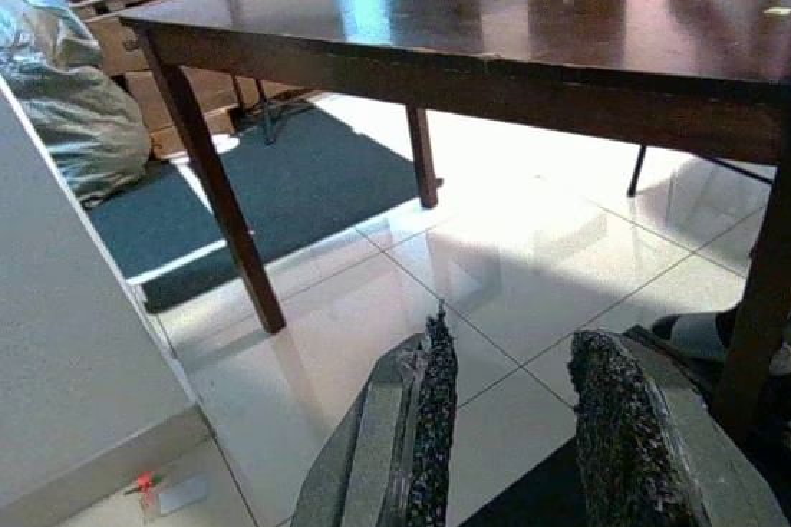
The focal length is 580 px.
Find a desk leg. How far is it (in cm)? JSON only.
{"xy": [177, 92], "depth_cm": 93.5}
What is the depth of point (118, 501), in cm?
96.8
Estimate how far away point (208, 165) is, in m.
1.01
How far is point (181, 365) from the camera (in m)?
1.19
